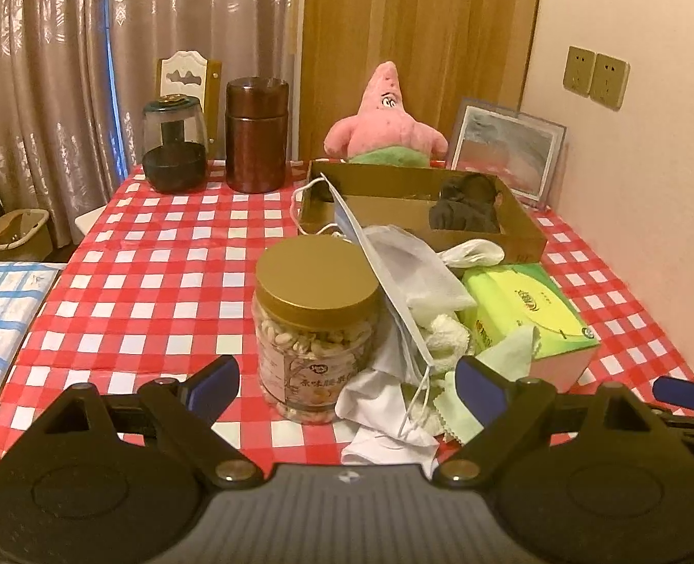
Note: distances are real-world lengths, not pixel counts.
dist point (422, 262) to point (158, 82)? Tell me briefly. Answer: I get 53 inches.
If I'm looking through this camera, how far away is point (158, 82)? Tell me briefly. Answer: It's about 46 inches away.
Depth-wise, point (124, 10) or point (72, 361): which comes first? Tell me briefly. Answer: Point (72, 361) is closer.
